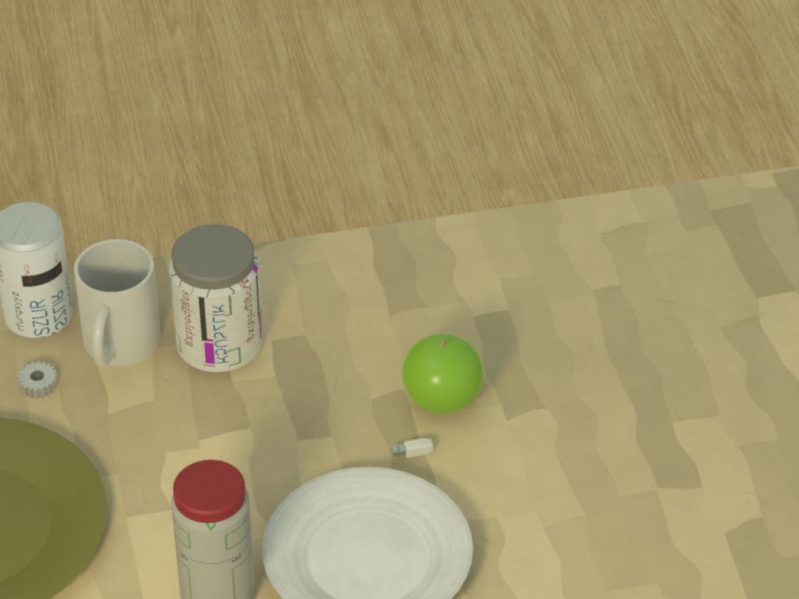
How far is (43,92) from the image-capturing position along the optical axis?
3749 mm

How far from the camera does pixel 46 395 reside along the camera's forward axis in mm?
2161

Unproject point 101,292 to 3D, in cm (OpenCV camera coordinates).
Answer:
(-27.1, -0.6, 212.4)

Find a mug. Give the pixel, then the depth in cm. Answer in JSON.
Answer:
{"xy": [118, 302], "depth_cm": 213.0}

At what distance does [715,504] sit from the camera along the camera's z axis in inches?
81.63

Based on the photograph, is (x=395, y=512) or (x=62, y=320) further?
(x=62, y=320)

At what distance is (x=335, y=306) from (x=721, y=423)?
38.6 centimetres

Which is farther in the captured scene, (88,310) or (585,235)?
(585,235)

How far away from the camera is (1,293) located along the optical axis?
2.188 metres

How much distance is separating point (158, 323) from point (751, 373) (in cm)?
55.9

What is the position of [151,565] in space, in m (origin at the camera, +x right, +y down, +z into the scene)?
(-0.215, 0.230, 2.022)

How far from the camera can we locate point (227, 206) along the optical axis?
3.560 metres

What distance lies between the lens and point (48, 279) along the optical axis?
2163 millimetres

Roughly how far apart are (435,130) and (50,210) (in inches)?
62.35

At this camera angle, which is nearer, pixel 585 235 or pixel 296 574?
pixel 296 574

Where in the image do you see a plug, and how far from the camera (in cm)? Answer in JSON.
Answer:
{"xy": [413, 448], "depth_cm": 210.3}

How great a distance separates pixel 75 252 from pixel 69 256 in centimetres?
1.1

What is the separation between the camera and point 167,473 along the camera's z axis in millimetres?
2096

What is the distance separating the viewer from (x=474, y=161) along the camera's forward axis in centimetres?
363.5
